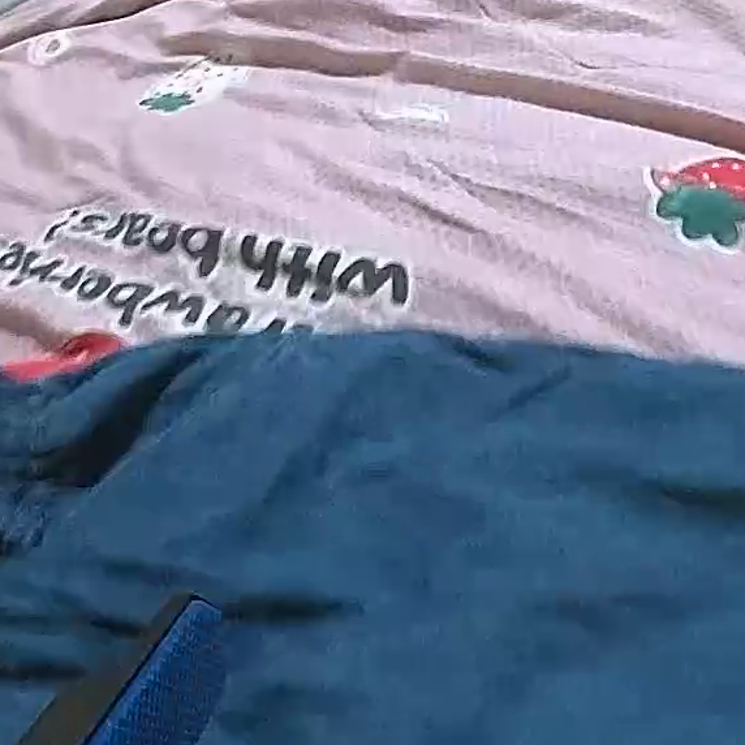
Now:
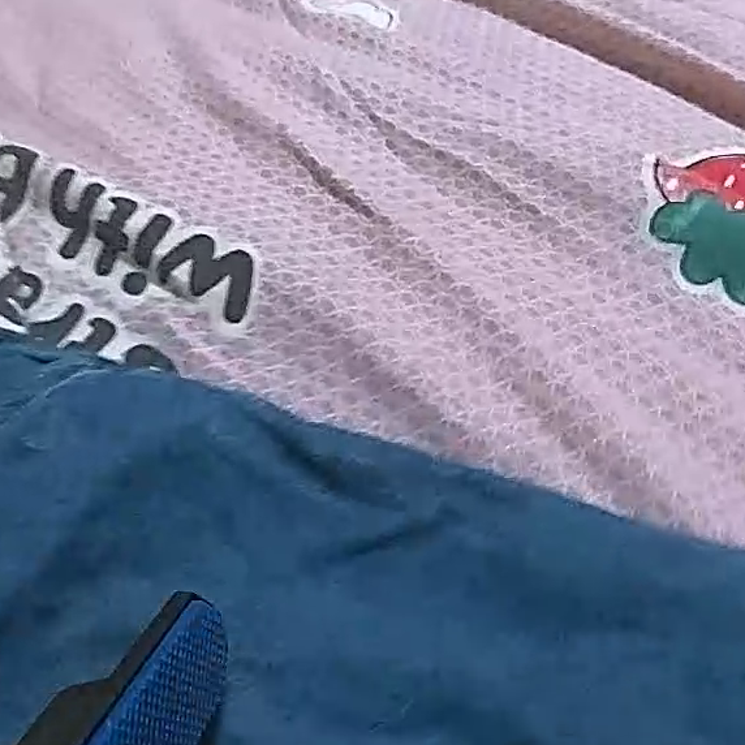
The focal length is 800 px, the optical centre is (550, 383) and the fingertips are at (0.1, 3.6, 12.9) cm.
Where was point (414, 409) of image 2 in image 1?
[531, 330]
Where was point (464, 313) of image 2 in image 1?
[548, 274]
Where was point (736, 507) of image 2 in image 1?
out of view
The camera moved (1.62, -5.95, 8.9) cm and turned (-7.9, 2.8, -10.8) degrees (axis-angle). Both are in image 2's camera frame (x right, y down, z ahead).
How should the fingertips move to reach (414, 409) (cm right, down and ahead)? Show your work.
In image 1: (531, 330)
Lens distortion: small
Corrected for the turn = (531, 330) rotated by (7.9, -2.8, 10.8) degrees = (512, 211)
Disparity in y = 211 - 409 = -198 px
Pixels from centre = 211 - 383 = -172 px
Depth = (focal length * move down - pixels from centre * move ahead) / disparity = (800 * (-5.95) - (-172) * 8.9) / (-198) = (-4760 - (-1530.8)) / (-198) = -3229.2 / (-198) = 16.3 cm
Right of the camera = (x - centre x) * depth / focal length = (414 - 550) * 16.3 / 800 = -2.8 cm
Down from the camera = (y - centre y) * depth / focal length = (409 - 383) * 16.3 / 800 = 0.5 cm
From the fingertips = (right, down, depth) - fingertips = (-2.8, 0.5, 16.3) - (0.1, 3.6, 12.9) = (-2.9, -3.1, 3.4) cm
Would the fingertips close on that exact spot? no
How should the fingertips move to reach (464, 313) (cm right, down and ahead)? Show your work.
In image 1: (548, 274)
Lens distortion: small
Corrected for the turn = (548, 274) rotated by (7.9, -2.8, 10.8) degrees = (540, 157)
Disparity in y = 157 - 313 = -156 px
Pixels from centre = 157 - 383 = -226 px
Depth = (focal length * move down - pixels from centre * move ahead) / disparity = (800 * (-5.95) - (-226) * 8.9) / (-156) = (-4760 - (-2011.4)) / (-156) = -2748.6 / (-156) = 17.6 cm
Right of the camera = (x - centre x) * depth / focal length = (464 - 550) * 17.6 / 800 = -1.9 cm
Down from the camera = (y - centre y) * depth / focal length = (313 - 383) * 17.6 / 800 = -1.5 cm
From the fingertips = (right, down, depth) - fingertips = (-1.9, -1.5, 17.6) - (0.1, 3.6, 12.9) = (-2.0, -5.1, 4.7) cm
Would the fingertips close on that exact spot? no
